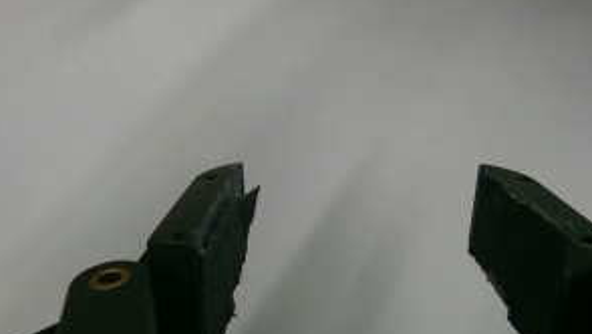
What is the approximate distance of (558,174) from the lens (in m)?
0.204

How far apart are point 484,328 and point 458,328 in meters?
0.011

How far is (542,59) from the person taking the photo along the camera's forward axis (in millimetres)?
239

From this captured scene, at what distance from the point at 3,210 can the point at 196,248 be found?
0.154m

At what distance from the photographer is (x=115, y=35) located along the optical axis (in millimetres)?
230

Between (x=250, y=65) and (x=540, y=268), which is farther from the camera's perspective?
(x=250, y=65)

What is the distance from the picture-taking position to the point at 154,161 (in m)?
0.197

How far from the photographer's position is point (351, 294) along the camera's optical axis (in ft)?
0.571

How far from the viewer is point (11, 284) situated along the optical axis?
0.559ft

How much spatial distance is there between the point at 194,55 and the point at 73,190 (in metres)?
0.087

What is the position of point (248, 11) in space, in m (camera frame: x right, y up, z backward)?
(-0.026, 0.086, -0.242)

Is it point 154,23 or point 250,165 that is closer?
point 250,165

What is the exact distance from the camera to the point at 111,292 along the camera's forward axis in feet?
0.215

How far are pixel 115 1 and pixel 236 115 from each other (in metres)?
0.099

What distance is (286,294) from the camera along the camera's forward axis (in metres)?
0.173

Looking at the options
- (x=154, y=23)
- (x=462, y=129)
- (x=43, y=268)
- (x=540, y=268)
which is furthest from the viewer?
(x=154, y=23)

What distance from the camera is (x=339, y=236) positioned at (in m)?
0.185

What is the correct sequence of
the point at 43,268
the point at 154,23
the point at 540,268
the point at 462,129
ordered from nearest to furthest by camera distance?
the point at 540,268 → the point at 43,268 → the point at 462,129 → the point at 154,23

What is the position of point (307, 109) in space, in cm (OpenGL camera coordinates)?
(0.6, 2.8, -21.4)

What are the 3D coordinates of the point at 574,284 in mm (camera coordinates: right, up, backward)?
(45, -19, -67)

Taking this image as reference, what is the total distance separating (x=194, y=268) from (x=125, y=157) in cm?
14.2
